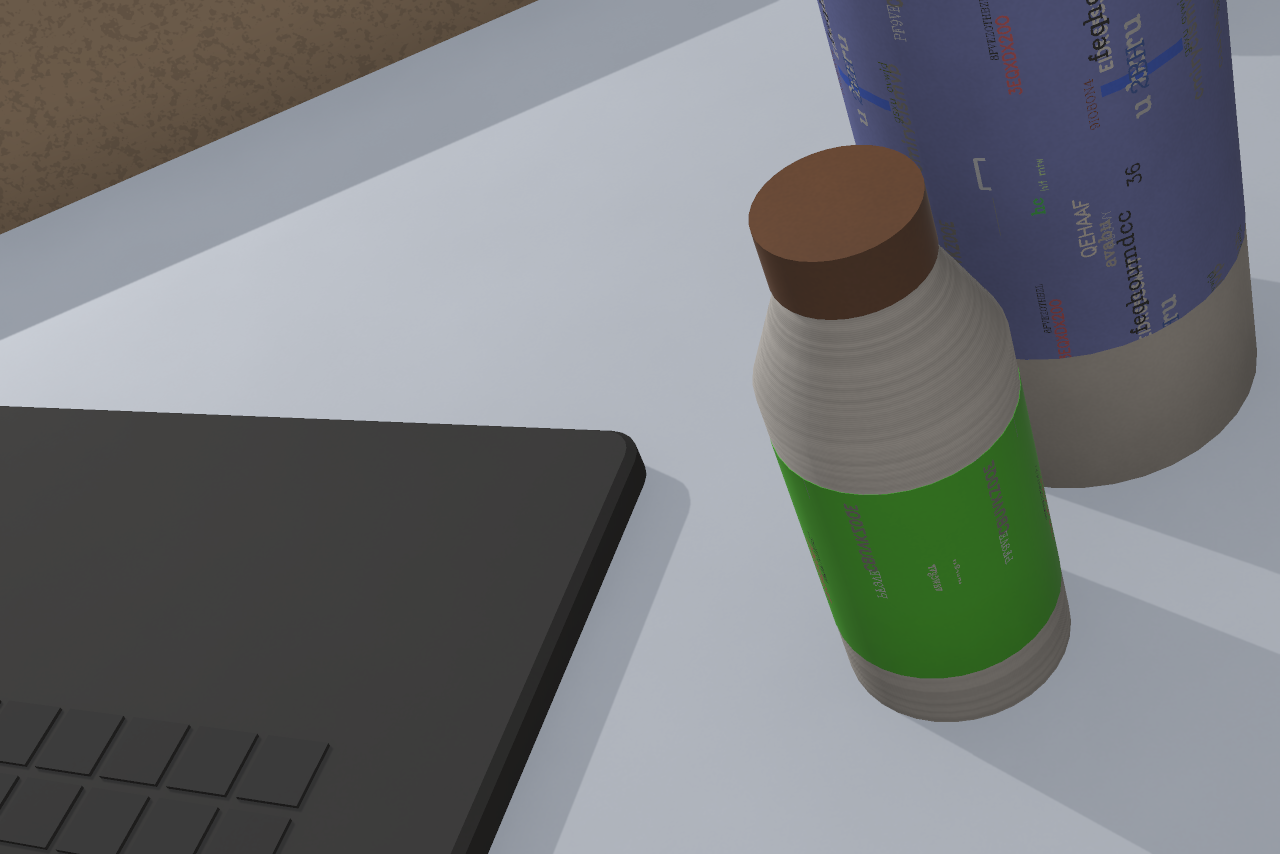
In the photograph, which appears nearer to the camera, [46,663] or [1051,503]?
[1051,503]

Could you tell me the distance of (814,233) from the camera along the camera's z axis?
0.978 feet

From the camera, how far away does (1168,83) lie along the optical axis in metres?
0.331

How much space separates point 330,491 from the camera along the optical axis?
452 mm

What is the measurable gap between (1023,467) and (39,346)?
34.5cm

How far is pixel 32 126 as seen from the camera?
594 millimetres

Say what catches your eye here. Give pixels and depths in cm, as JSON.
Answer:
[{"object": "bottle", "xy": [904, 440], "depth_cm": 30.9}]

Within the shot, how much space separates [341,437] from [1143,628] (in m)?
0.208

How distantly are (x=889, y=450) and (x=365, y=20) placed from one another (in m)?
0.352

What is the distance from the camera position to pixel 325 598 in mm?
426

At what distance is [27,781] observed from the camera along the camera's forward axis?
41.2cm

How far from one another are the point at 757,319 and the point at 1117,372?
4.67 inches

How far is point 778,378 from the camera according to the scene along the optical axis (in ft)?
1.041

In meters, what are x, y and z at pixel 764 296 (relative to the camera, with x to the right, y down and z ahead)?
(0.033, -0.034, 0.474)

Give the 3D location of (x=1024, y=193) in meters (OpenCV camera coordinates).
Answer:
(0.072, -0.044, 0.341)

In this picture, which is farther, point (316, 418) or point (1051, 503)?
point (316, 418)

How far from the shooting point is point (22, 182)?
605 mm

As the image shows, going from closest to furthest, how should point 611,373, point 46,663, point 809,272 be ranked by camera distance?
point 809,272
point 46,663
point 611,373
